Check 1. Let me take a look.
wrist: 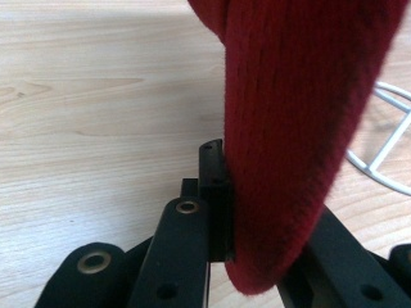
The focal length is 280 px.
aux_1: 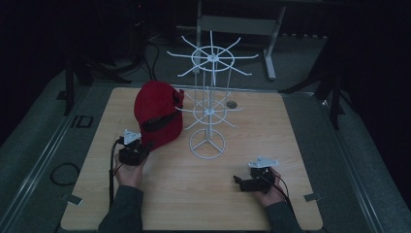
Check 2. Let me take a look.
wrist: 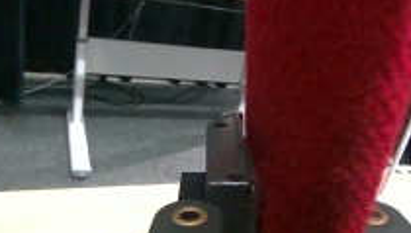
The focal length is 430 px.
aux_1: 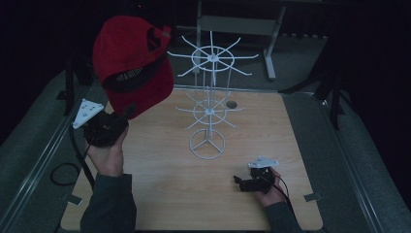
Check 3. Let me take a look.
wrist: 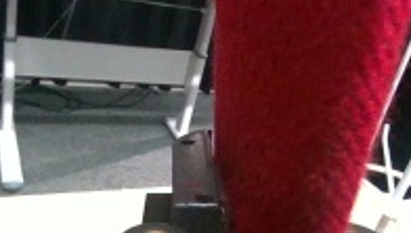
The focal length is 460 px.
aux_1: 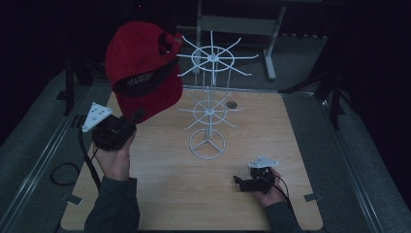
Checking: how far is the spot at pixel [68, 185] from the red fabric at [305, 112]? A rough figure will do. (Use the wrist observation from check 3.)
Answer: The Euclidean distance from the spot at pixel [68, 185] to the red fabric at [305, 112] measures 150 cm.
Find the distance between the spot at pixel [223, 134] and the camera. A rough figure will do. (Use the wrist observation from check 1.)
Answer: The distance from the camera to the spot at pixel [223, 134] is 21 cm.
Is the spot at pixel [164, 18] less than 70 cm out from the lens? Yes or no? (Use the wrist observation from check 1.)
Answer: Yes.
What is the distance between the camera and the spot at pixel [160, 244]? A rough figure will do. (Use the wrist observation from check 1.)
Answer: The spot at pixel [160, 244] sits 6 cm from the camera.
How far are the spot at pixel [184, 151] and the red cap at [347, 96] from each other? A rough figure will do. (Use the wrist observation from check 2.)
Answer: The distance from the spot at pixel [184, 151] to the red cap at [347, 96] is 170 cm.
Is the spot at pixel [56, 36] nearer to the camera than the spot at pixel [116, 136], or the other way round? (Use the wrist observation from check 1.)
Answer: Of the spot at pixel [116, 136] and the spot at pixel [56, 36], the shallower in depth is the spot at pixel [116, 136].
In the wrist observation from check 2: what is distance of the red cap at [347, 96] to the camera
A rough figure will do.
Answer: The depth of the red cap at [347, 96] is 6 cm.
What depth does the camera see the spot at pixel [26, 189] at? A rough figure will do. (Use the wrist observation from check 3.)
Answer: The distance between the camera and the spot at pixel [26, 189] comes out to 140 cm.
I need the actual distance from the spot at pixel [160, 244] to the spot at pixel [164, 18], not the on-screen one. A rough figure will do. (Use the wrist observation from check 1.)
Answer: distance from the spot at pixel [160, 244] to the spot at pixel [164, 18] is roughly 30 cm
